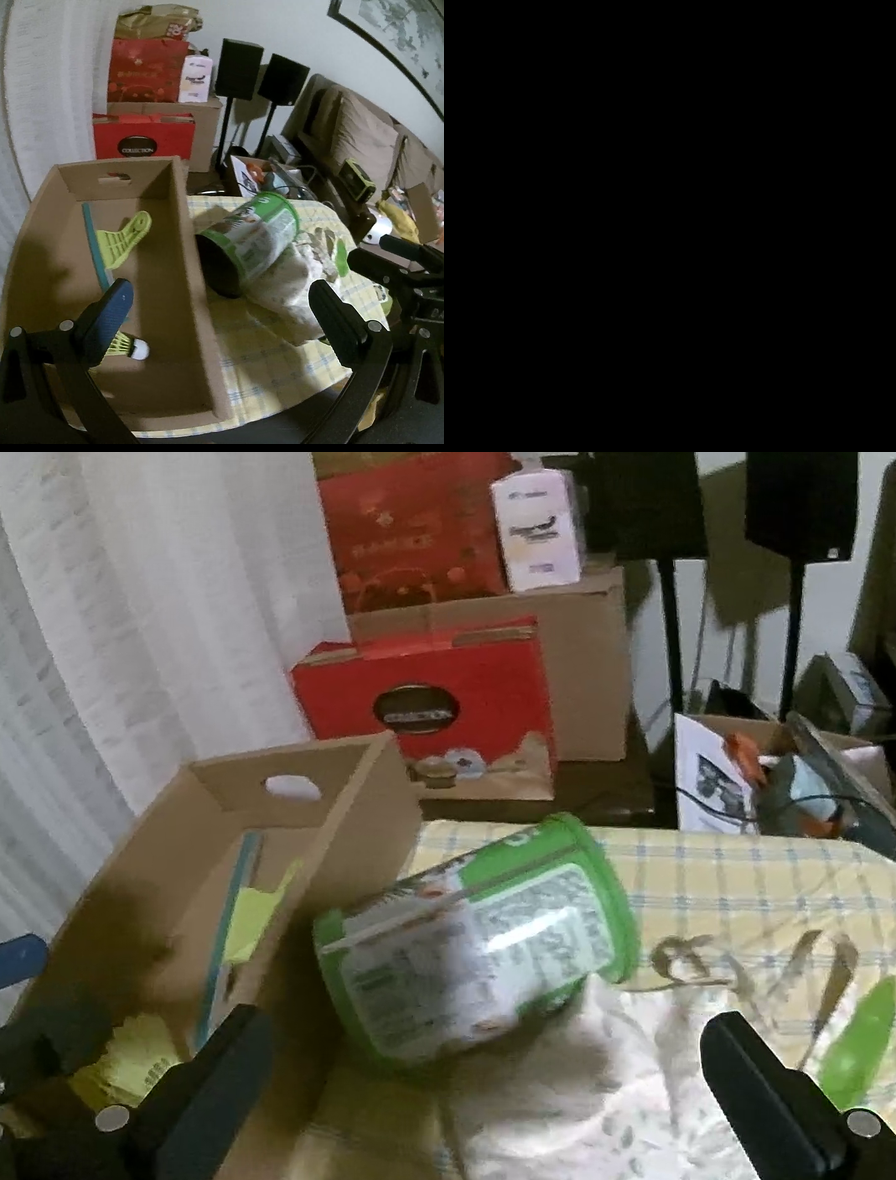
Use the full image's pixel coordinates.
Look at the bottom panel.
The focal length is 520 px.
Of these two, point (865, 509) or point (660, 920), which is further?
point (865, 509)

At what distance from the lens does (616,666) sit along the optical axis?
63.2 cm

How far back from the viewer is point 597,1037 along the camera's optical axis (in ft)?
0.690

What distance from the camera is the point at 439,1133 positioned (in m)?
0.239

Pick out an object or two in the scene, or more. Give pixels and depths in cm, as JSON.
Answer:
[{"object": "green canister", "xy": [478, 943], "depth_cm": 22.5}, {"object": "table", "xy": [753, 874], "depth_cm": 31.7}, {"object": "patterned cloth", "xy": [610, 1135], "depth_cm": 19.1}]

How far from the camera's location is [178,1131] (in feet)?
0.201

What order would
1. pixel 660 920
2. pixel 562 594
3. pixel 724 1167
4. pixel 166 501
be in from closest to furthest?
pixel 724 1167 → pixel 660 920 → pixel 166 501 → pixel 562 594

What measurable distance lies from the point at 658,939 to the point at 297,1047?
228mm

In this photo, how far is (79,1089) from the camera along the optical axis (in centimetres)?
25.6

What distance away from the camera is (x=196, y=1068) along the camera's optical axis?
0.256 ft

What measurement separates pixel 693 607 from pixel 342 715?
713mm

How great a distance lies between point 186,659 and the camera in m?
0.466

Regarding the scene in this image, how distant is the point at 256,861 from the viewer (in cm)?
45.5

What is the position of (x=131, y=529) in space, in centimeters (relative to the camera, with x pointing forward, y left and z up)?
(36.3, 30.3, 27.5)

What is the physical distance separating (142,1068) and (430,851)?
0.271m

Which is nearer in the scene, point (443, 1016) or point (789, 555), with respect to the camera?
point (443, 1016)

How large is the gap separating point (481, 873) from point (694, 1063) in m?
0.153

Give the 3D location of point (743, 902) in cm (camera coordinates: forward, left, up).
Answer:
(30.3, -19.9, -5.5)
